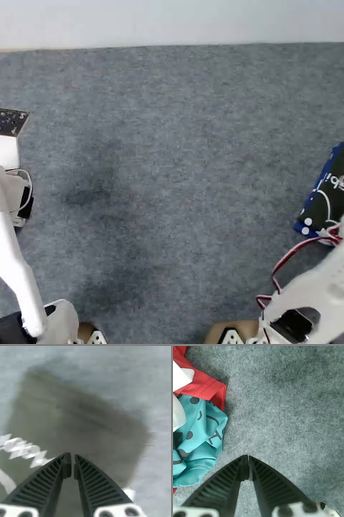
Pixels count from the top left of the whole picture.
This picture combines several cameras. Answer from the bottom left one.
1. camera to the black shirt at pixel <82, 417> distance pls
20.4 cm
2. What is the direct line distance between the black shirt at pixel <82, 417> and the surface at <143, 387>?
9.0 cm
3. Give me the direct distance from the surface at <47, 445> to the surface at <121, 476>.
11.1 cm
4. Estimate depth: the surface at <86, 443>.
21.0 cm
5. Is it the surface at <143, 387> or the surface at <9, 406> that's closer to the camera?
The surface at <9, 406>
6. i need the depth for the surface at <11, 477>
19.7 cm
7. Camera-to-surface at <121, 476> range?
22.7 cm
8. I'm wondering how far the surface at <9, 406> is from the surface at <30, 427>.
3.4 cm
